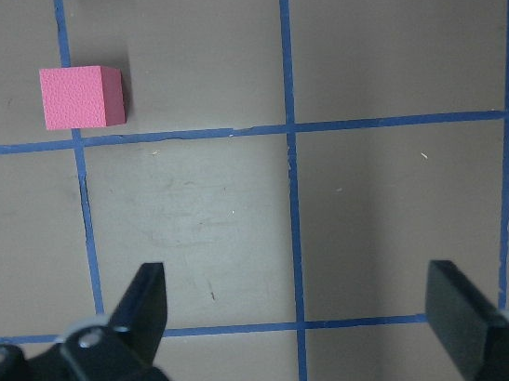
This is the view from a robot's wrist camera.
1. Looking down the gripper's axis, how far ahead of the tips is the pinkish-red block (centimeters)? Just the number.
27.2
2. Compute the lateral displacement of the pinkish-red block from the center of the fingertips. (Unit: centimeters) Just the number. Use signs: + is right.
-19.5
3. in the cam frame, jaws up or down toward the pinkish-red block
up
